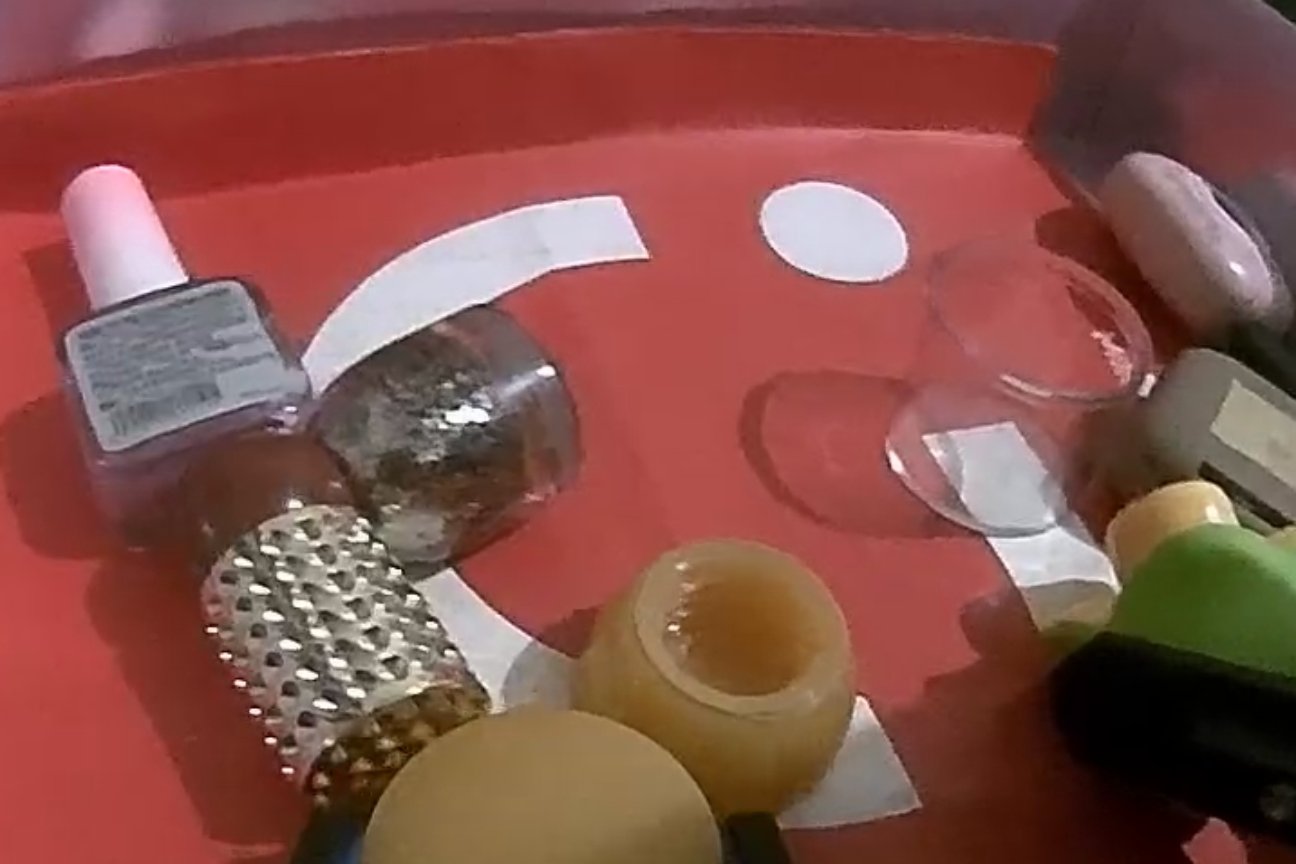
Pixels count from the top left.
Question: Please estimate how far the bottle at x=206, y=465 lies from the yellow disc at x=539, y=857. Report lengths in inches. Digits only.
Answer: 2.7

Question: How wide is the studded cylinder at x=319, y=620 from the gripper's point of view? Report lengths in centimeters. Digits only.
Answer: 2.4

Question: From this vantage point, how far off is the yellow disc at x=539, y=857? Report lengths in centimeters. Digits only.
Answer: 11.2

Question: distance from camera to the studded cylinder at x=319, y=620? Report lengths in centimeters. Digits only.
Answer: 12.6

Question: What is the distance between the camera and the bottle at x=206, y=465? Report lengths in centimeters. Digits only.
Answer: 14.3

